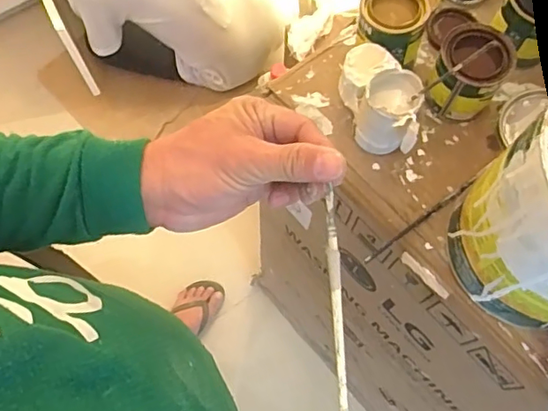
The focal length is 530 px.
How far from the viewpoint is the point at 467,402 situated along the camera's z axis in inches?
29.04

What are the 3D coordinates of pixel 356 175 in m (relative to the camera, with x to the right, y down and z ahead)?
(0.087, -0.031, 0.561)

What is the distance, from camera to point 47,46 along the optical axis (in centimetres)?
159.4

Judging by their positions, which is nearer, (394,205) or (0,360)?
(0,360)

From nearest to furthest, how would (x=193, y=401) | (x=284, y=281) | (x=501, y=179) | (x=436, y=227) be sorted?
(x=193, y=401)
(x=501, y=179)
(x=436, y=227)
(x=284, y=281)

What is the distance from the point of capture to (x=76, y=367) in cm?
24.7

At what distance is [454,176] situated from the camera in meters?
0.564

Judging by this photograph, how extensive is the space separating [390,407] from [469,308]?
71.3 cm

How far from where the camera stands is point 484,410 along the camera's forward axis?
697 millimetres

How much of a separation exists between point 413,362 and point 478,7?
495mm

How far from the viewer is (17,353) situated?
219 mm

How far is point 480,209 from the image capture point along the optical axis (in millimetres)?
450

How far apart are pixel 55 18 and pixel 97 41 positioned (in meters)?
0.115

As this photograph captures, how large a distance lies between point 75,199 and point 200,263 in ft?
3.538

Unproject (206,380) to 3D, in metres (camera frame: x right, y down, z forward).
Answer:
(-0.044, 0.114, 0.347)

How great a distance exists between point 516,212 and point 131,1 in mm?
1123

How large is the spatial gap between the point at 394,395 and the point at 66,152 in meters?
0.942

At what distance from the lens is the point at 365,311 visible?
825 mm

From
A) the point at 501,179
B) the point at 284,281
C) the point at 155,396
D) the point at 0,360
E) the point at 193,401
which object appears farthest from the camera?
the point at 284,281

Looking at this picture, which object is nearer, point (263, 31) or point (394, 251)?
point (394, 251)

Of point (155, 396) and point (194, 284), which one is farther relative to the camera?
point (194, 284)

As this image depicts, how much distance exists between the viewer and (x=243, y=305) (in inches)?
53.51

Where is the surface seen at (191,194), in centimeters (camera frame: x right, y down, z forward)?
(-5.1, -0.7, 33.2)
